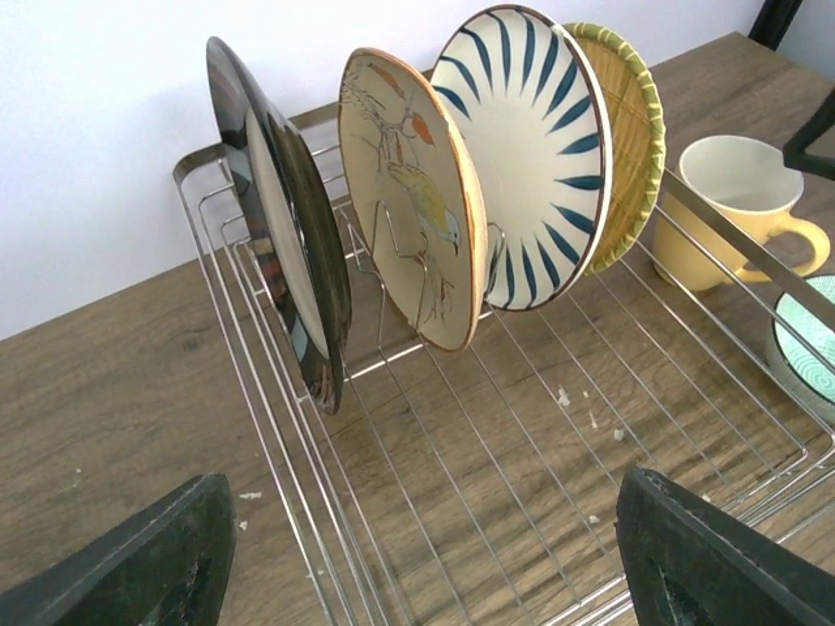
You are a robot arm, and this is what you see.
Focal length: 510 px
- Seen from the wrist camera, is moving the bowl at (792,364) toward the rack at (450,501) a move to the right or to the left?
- Left.
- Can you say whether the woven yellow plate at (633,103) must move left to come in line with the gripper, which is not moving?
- Yep.
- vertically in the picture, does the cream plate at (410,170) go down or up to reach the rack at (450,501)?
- Down.
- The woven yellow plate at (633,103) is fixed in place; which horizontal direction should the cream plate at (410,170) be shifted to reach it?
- Right.
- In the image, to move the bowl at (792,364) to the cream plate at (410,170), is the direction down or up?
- Up.
